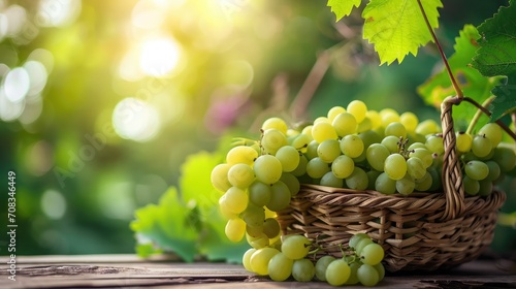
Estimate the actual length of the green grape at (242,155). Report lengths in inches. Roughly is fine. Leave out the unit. 1
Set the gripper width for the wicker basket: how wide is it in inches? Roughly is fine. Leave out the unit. 6
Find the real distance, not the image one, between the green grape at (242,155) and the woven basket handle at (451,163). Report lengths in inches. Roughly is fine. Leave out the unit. 6
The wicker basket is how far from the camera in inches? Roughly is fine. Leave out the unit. 24
